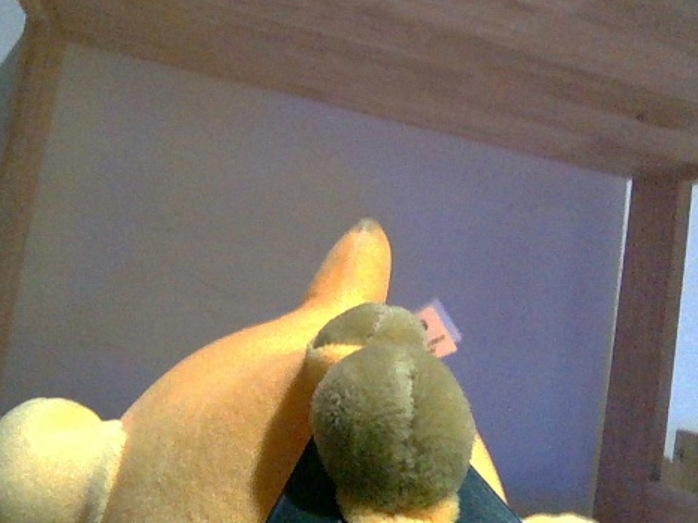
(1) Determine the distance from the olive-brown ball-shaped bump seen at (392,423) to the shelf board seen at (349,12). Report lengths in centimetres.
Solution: ~34.8 centimeters
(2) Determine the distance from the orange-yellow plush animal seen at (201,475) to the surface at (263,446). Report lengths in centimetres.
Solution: ~1.5 centimeters
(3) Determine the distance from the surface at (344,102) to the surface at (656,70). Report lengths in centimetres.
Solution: ~23.7 centimeters
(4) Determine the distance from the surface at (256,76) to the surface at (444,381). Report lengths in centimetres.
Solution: ~44.9 centimeters
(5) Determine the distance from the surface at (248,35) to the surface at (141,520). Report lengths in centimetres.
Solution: ~36.9 centimeters
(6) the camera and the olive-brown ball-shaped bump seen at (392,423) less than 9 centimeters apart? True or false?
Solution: True
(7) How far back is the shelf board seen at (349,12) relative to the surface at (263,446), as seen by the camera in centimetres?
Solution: ~25.7 centimeters
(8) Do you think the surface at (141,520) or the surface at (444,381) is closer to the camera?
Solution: The surface at (444,381)
